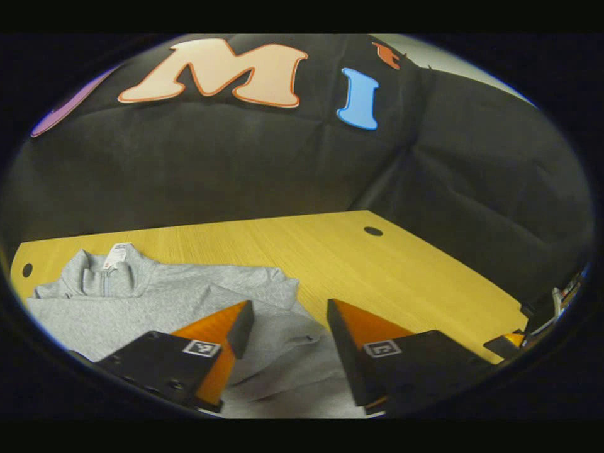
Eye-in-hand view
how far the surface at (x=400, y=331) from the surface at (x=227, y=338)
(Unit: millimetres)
85 mm
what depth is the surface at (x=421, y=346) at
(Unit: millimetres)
56 mm
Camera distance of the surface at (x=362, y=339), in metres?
0.076 m
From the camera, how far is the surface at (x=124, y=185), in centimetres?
30.9 cm
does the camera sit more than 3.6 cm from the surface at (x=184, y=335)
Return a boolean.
True
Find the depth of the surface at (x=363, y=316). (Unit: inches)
3.9 in
